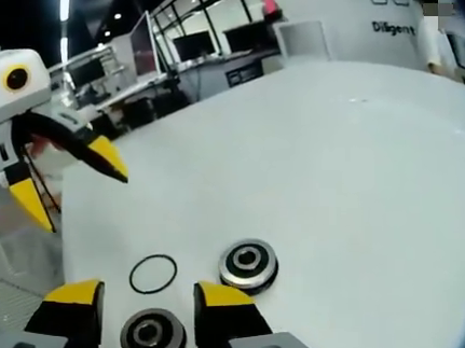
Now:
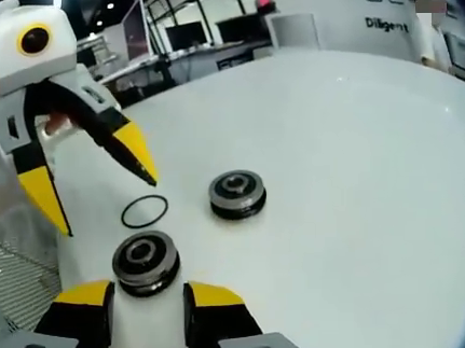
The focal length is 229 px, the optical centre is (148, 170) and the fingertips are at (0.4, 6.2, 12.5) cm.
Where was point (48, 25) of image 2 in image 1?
[26, 65]
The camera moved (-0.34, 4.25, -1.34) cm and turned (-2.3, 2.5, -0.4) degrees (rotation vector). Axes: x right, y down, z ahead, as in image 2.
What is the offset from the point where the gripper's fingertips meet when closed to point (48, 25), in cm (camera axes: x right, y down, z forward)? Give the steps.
Match in image 1: (26, 65)
Lens distortion: too large to triangulate
Depth ≈ 13.8 cm
Right of the camera ≈ -7.8 cm
Down from the camera ≈ -11.3 cm
From the fingertips = (right, down, depth) − fingertips = (-7.8, -11.3, 13.8) − (0.4, 6.2, 12.5) = (-8.2, -17.5, 1.3) cm
Would the fingertips close on that exact spot? no
